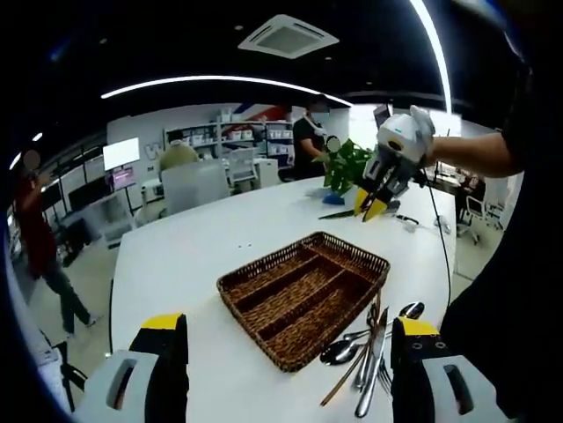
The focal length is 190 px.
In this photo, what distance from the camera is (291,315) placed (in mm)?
323

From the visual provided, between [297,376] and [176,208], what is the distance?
1131 millimetres

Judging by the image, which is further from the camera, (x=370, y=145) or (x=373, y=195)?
(x=370, y=145)

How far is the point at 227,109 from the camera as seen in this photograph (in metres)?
3.822

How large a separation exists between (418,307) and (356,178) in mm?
601

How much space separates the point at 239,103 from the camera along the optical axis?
160.83 inches

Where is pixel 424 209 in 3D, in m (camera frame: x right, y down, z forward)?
(0.783, -0.113, 0.898)

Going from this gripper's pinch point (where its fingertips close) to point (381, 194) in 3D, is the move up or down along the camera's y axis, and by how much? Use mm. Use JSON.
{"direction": "up", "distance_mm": 105}

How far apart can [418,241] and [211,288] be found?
715 mm

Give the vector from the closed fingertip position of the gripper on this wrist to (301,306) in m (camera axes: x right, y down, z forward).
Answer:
(0.019, 0.099, 0.211)

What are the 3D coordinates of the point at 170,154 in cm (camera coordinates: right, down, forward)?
(-140.7, -84.5, 167.3)

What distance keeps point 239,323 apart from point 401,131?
432mm

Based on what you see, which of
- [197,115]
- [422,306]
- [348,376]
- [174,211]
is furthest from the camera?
[197,115]

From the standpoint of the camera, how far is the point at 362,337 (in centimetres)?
29.3

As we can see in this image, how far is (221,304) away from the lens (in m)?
0.374

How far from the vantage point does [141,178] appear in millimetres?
3310

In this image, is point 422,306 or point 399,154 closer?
point 399,154

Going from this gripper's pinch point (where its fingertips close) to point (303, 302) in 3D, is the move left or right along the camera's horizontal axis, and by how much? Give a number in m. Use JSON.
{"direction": "right", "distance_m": 0.024}

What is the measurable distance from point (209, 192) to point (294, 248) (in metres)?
0.853

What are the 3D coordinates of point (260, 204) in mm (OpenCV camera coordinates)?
(-170, -129, 977)

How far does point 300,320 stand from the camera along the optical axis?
0.338 m

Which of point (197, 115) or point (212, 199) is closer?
point (212, 199)

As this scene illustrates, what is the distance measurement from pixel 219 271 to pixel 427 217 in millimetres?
986

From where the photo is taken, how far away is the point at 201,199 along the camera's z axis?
3.563 ft

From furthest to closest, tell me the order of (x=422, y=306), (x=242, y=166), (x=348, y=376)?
(x=242, y=166)
(x=422, y=306)
(x=348, y=376)

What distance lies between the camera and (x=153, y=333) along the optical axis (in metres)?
0.064

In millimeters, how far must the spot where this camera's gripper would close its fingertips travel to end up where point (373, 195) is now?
238
